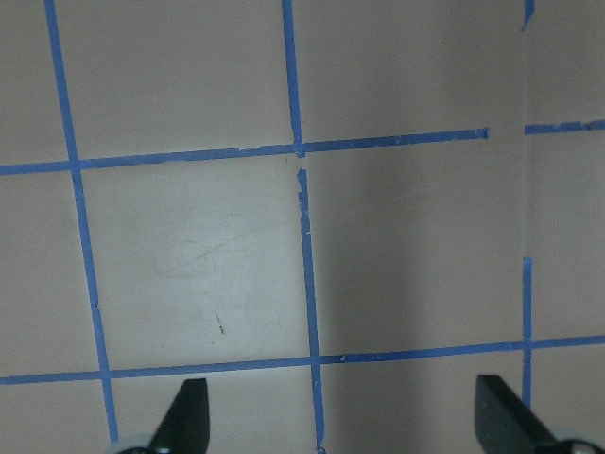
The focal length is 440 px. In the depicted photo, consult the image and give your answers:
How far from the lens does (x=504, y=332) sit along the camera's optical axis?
49.2cm

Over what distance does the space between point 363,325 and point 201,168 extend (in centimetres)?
24.7

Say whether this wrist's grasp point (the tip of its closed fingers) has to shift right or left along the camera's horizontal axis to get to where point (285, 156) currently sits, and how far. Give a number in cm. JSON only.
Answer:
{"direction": "left", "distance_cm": 3.4}

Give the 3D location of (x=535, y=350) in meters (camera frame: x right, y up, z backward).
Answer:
(0.261, -0.138, -0.496)

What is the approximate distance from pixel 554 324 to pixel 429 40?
33.9 centimetres

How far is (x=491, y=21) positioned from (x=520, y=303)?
0.30m

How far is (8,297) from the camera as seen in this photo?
48.8 cm

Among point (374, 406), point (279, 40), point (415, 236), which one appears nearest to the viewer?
point (279, 40)

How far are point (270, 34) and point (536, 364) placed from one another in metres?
0.46

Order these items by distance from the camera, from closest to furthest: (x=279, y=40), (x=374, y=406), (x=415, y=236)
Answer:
(x=279, y=40) < (x=415, y=236) < (x=374, y=406)

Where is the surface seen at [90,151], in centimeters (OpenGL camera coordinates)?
(-22.7, 8.1, -46.3)

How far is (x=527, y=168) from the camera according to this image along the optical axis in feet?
1.52

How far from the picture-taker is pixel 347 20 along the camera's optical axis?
1.450ft

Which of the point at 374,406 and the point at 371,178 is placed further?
the point at 374,406

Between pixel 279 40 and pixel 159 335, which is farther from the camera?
pixel 159 335

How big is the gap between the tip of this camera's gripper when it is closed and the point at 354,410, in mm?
383

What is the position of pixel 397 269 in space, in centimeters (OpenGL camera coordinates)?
(10.2, -4.4, -48.2)

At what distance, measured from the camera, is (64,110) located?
45.6 centimetres

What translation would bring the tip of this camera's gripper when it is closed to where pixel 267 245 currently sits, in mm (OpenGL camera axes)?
(-53, 39, -318)

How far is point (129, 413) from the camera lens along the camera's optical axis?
51.0 centimetres

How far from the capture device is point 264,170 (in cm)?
46.5

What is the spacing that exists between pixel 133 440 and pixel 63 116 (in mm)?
374

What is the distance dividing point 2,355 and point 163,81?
1.181ft

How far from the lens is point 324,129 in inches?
18.06

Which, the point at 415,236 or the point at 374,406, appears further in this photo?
the point at 374,406

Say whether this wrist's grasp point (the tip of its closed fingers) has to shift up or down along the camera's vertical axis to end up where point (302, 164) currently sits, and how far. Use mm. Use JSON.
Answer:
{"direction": "up", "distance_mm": 126}

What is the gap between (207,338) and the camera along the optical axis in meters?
0.49
